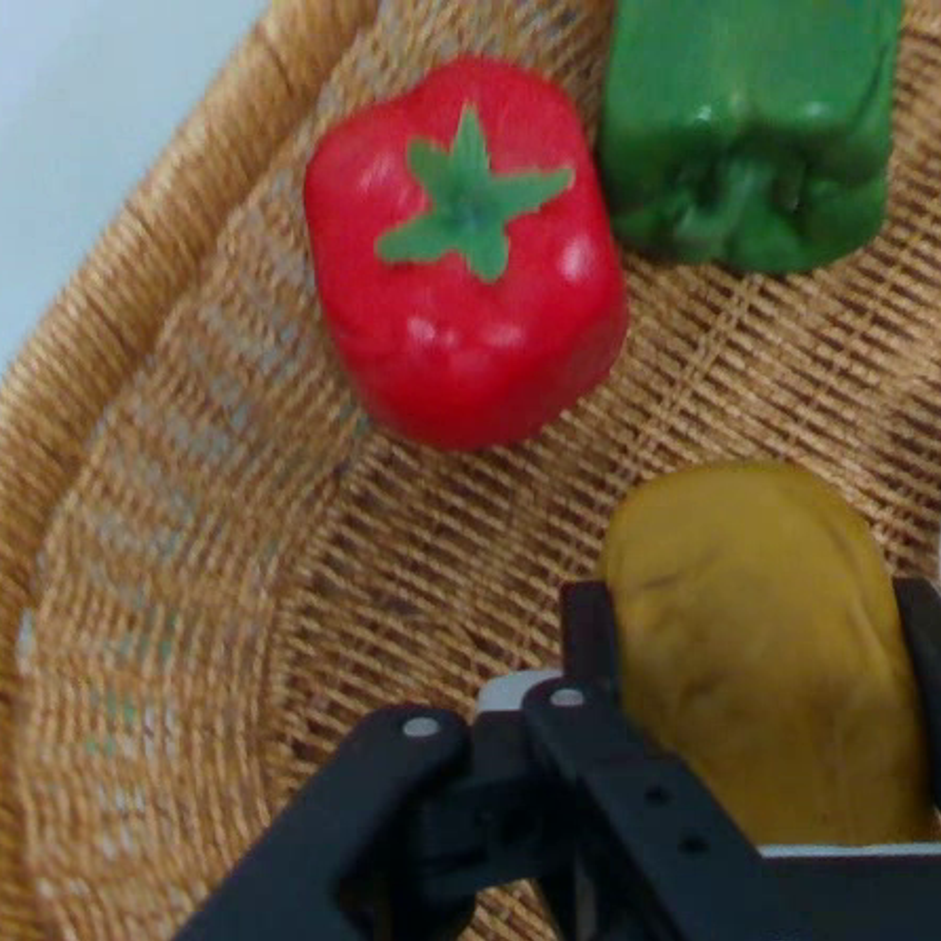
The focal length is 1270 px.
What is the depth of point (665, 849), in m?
0.108
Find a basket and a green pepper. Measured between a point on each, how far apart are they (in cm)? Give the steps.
Basket: pixel (144, 634), depth ≈ 29.5 cm
Green pepper: pixel (754, 117), depth ≈ 25.9 cm
Offset across the image ≈ 17.3 cm
Depth offset = 29.5 − 25.9 = 3.6 cm
Distance = √(offset across the image² + depth offset²) = √(17.3² + 3.6²) = 17.7 cm
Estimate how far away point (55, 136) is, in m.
0.376
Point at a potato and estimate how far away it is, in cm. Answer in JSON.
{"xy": [766, 646], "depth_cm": 17.2}
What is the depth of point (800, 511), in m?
0.189
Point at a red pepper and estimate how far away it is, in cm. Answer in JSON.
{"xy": [469, 252], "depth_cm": 25.9}
